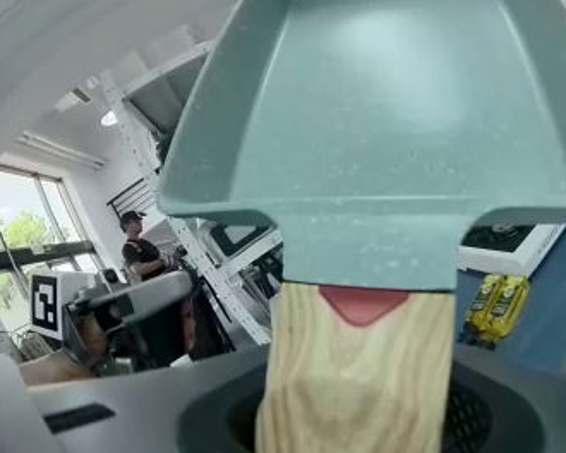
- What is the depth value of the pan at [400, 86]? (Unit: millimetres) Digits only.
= 112
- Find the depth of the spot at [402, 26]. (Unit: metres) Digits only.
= 0.116
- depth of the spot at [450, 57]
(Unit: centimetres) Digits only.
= 10.1
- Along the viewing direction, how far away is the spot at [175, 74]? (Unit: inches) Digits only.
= 42.5
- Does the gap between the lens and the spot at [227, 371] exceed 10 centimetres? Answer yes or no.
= No
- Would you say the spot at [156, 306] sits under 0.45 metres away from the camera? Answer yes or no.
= Yes
